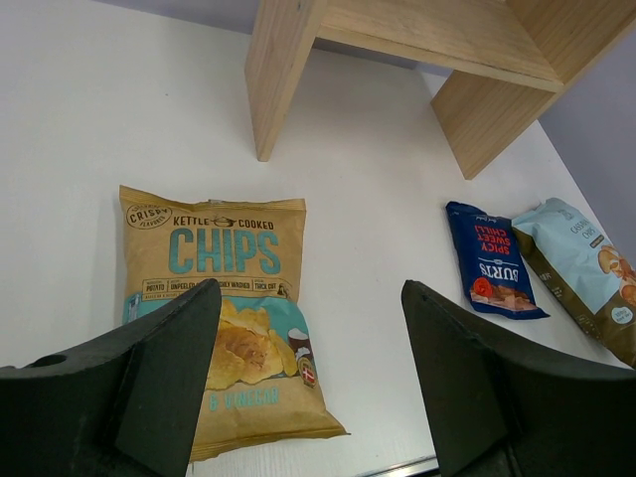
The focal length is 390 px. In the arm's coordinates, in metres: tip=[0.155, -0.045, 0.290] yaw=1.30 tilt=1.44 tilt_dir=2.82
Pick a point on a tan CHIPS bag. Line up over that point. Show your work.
Tan CHIPS bag: pixel (261, 397)
Going straight down, the gripper lands at: (228, 396)
Error right in the picture ≈ 0.029 m
Error up in the picture ≈ 0.002 m
Picture right, in the arm's axes = (cos(yaw), sin(yaw)) = (cos(1.30), sin(1.30)) = (0.267, 0.964)
Picture up, in the arm's axes = (-sin(yaw), cos(yaw)) = (-0.964, 0.267)
Move = error right × picture right + error up × picture up = 0.029 × (0.267, 0.964) + 0.002 × (-0.964, 0.267) = (0.006, 0.028) m
Goal = tip + move = (0.155, -0.045) + (0.006, 0.028) = (0.161, -0.017) m
Distance to move = √(0.006² + 0.028²) = 0.029 m
Lined up before moving (within 0.02 m)? 0.029 ≥ 0.02, so no
